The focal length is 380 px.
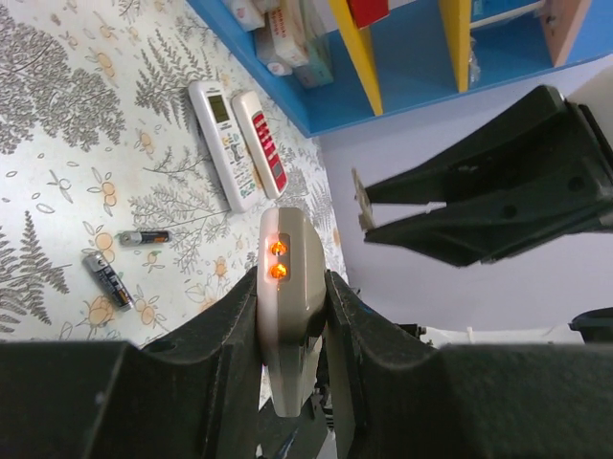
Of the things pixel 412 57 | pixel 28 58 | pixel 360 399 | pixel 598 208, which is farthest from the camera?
pixel 412 57

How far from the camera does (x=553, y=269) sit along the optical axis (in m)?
0.717

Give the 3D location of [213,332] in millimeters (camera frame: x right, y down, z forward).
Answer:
(-19, 22, 84)

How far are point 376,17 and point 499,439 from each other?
530mm

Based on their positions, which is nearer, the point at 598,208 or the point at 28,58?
the point at 598,208

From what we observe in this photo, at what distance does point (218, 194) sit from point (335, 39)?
0.469m

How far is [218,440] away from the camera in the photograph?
67 millimetres

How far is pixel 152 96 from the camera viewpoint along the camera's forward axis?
12.15 inches

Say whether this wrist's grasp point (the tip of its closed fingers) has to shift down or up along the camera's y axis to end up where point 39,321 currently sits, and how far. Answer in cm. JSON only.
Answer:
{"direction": "down", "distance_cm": 2.8}

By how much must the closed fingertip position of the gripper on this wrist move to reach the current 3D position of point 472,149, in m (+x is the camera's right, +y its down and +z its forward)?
(0.104, -0.067, 0.072)

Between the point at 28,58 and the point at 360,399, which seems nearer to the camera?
the point at 360,399

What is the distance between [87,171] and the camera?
0.778 ft

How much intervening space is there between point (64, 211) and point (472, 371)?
9.48 inches

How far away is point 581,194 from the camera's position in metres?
0.182

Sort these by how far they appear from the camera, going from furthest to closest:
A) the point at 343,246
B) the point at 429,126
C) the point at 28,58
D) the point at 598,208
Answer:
the point at 343,246 → the point at 429,126 → the point at 28,58 → the point at 598,208

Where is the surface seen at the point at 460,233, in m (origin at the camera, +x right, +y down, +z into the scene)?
(0.099, 0.000, 0.230)

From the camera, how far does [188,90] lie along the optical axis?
35.7cm

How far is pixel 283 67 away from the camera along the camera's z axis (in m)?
0.525

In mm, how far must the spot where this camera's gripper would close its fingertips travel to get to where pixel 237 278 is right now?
243

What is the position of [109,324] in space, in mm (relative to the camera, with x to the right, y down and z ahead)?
(-118, 57, 233)

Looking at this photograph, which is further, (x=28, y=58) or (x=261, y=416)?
(x=261, y=416)

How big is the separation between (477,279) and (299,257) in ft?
2.441

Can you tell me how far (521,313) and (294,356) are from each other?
77.7 centimetres

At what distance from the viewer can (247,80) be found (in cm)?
49.0

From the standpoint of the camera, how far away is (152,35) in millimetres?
321

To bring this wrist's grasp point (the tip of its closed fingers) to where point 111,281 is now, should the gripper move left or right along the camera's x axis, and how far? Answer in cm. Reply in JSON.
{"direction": "left", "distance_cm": 11.4}

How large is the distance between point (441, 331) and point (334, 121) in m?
0.386
